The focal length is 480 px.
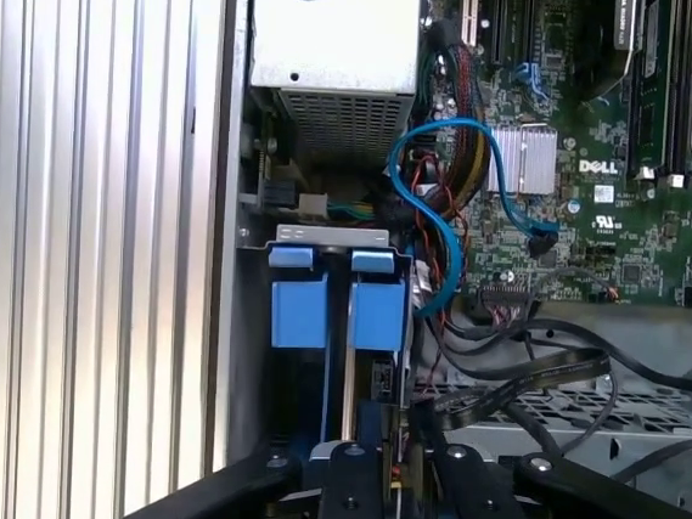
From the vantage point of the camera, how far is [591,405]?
0.963ft

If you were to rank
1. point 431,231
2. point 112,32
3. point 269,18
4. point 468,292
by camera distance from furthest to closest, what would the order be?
point 112,32 > point 468,292 > point 431,231 > point 269,18

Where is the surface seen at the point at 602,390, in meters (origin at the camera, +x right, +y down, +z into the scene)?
(0.179, 0.092, 0.328)

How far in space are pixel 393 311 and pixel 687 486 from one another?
151mm

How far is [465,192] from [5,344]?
1.089 ft

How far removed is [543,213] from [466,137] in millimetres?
98

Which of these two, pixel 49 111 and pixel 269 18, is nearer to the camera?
pixel 269 18

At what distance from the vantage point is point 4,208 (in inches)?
13.53

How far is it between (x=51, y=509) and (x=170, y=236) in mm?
213

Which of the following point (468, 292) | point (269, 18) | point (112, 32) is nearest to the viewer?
point (269, 18)

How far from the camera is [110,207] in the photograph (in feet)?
1.127

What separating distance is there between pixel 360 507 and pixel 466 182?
0.211 metres

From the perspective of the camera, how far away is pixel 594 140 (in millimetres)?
323

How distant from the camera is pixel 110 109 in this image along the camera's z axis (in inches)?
13.60

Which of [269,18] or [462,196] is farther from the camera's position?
[462,196]

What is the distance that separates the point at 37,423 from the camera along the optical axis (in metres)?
0.340

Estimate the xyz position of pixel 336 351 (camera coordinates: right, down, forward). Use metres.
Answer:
(-0.004, 0.039, 0.205)

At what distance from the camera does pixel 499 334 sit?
31.7 centimetres

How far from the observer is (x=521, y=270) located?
324 mm

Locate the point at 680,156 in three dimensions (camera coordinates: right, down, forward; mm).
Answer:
(218, -67, 308)

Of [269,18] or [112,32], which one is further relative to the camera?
[112,32]

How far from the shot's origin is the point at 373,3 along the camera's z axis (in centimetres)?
18.1

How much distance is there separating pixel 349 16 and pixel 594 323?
270 millimetres
